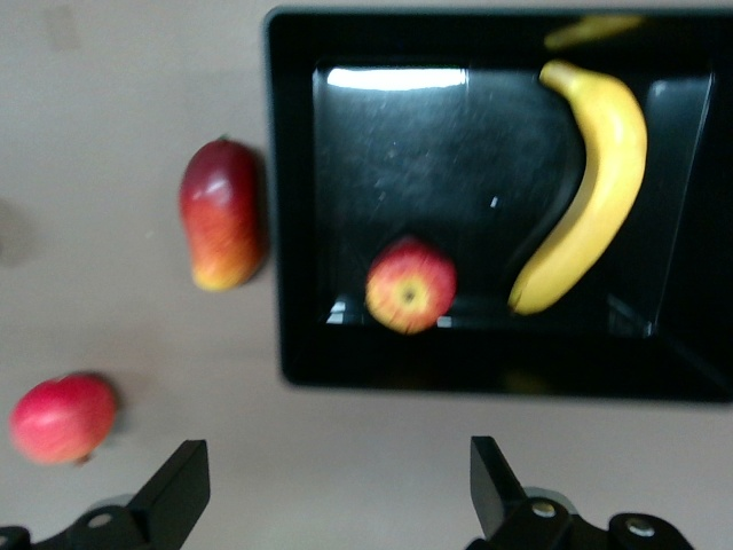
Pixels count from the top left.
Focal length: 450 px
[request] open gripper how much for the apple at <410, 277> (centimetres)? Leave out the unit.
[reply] 6.7
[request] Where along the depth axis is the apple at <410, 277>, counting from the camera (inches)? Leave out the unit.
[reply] 12.7
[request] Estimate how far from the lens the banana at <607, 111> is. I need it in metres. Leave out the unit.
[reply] 0.311
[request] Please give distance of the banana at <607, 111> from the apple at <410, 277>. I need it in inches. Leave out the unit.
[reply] 7.2
